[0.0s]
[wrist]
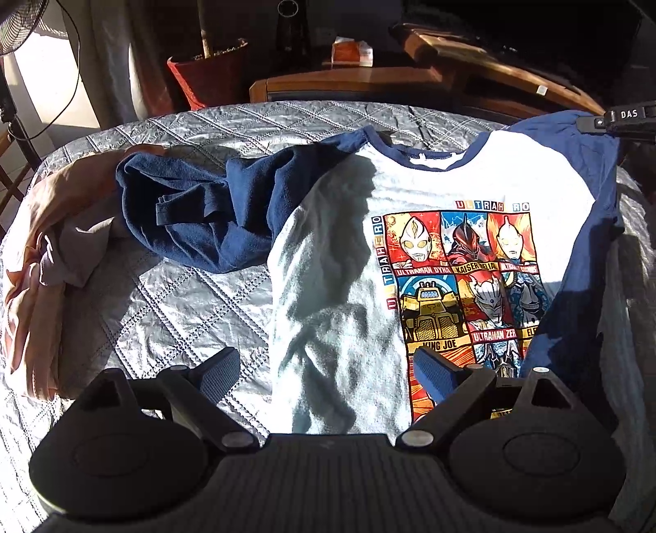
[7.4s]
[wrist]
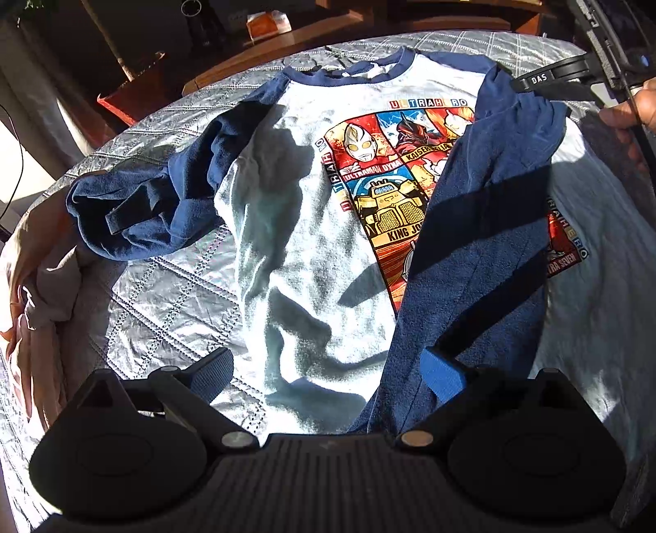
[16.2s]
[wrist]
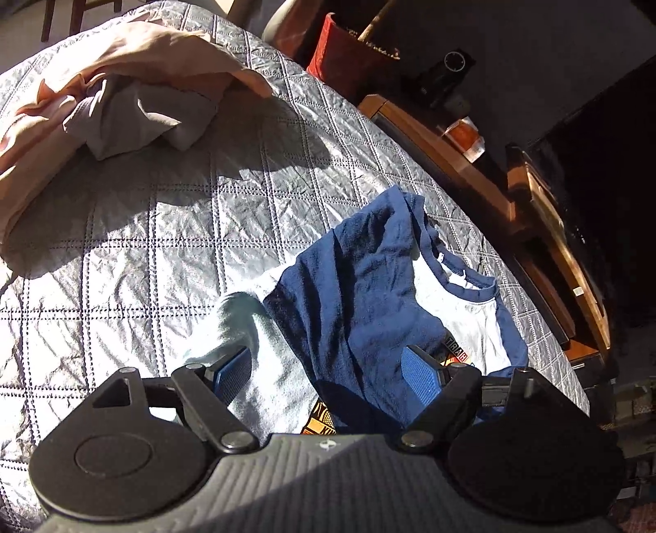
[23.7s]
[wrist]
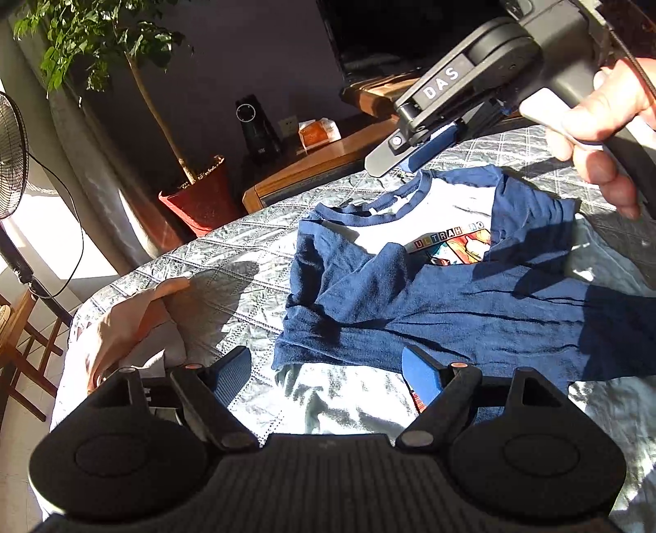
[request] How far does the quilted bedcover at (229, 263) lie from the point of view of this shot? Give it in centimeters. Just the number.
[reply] 39.7
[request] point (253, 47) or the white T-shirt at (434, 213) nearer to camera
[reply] white T-shirt at (434, 213)
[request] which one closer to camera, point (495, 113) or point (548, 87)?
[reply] point (548, 87)
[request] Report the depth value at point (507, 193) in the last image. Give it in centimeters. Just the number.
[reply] 32.3
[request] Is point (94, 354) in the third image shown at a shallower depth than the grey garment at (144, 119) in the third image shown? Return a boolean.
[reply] true
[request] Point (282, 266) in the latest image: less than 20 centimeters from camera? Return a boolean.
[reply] false
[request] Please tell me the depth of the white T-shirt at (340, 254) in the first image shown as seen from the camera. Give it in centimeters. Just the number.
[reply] 25.4
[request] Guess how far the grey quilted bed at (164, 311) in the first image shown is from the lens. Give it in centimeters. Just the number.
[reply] 22.6
